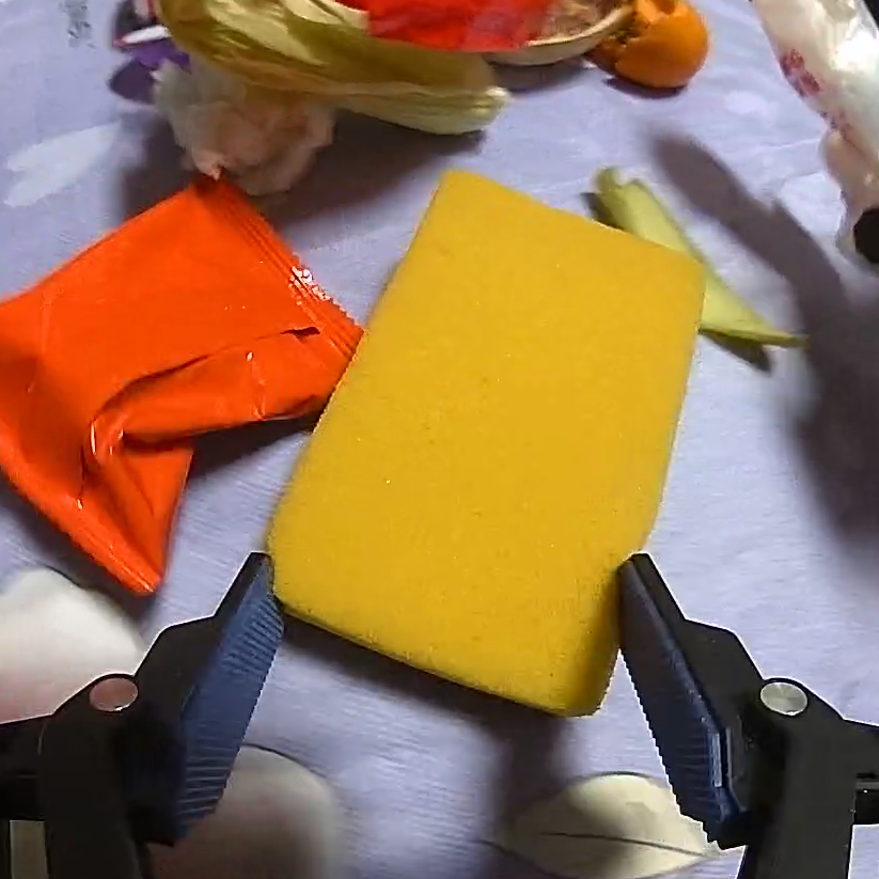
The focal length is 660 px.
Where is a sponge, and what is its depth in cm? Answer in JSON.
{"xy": [496, 426], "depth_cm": 13.4}
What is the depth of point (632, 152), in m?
0.23
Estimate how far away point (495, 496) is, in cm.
12.8
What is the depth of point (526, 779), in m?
0.13
